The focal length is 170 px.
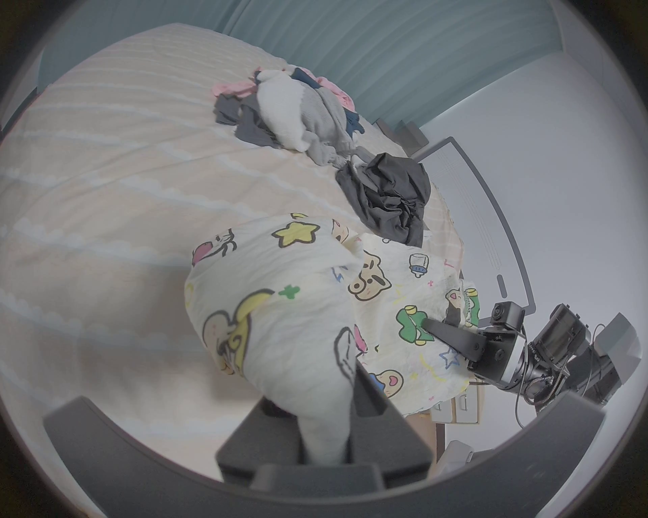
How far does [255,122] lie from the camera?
0.805 ft

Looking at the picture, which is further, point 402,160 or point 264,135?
point 402,160

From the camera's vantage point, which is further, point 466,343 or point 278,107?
point 278,107

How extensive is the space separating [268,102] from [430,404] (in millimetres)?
460

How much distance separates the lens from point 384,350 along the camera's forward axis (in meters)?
0.134

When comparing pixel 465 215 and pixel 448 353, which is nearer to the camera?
pixel 448 353

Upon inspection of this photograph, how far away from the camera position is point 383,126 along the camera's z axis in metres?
1.352

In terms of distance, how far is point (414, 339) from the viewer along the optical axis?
0.459 ft

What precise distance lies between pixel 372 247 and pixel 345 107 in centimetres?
42.6

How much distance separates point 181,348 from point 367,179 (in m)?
0.472

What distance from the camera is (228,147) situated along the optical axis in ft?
0.722

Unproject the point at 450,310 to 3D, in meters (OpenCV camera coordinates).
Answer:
(0.127, 0.051, 0.148)

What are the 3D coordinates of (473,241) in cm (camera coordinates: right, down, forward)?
(102.6, -12.0, 97.0)

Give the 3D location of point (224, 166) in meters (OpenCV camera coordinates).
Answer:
(-0.137, -0.127, 0.204)

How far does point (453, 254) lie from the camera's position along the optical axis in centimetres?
80.2

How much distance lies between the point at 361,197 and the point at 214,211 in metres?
0.316

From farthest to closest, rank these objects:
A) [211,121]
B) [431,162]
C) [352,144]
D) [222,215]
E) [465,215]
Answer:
[431,162]
[465,215]
[352,144]
[211,121]
[222,215]

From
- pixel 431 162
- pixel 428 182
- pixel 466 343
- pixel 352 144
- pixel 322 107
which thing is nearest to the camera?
pixel 466 343

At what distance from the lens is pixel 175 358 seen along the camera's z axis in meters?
0.110

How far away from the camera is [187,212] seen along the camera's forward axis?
158mm

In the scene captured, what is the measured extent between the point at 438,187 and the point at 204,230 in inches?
61.84

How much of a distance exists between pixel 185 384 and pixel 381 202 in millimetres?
450

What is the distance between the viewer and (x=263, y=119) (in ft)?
0.804
